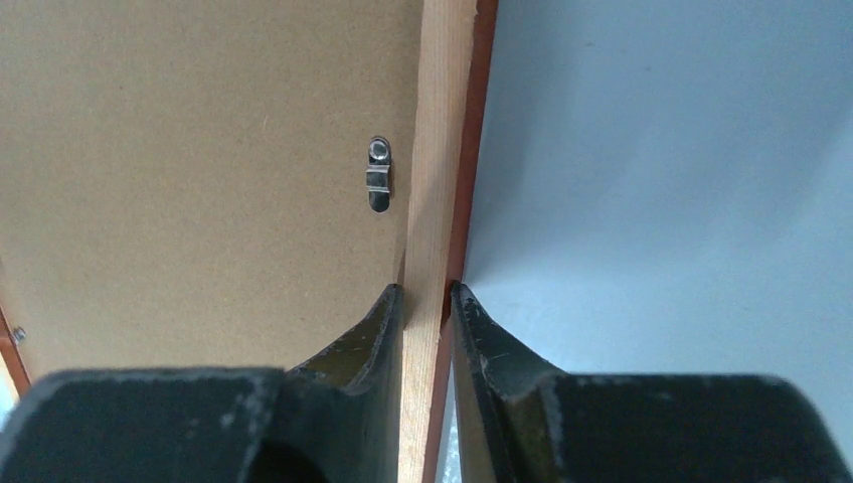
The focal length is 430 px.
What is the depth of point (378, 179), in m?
0.146
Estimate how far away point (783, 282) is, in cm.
11.6
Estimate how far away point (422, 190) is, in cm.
13.1
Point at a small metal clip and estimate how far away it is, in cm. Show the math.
Location: (377, 148)
Opposite edges: (377, 211), (380, 137)
Apparent size = sqrt((380 - 377)**2 + (211 - 137)**2) = 74 px
True size ~ 2.5 cm
Depth = focal length * true size / apparent size = 430 * 2.5 / 74 = 14.5 cm
